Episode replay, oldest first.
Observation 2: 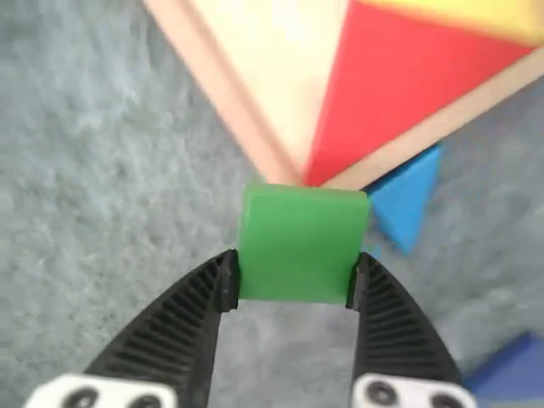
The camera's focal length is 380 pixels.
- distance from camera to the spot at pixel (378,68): 13.9 cm
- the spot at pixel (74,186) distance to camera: 15.8 cm
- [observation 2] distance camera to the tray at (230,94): 14.2 cm
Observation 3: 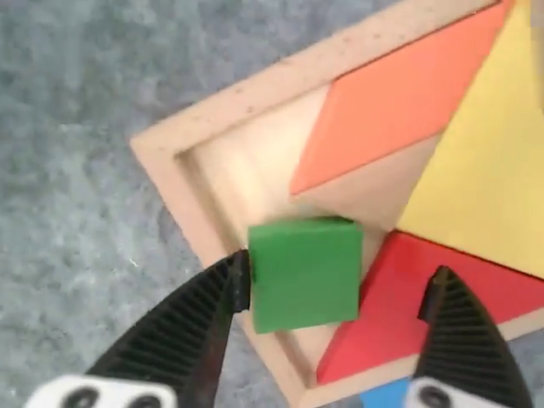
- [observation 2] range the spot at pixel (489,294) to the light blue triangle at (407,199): 7.0 cm
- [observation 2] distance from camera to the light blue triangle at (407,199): 15.7 cm
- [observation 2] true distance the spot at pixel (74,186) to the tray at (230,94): 7.6 cm
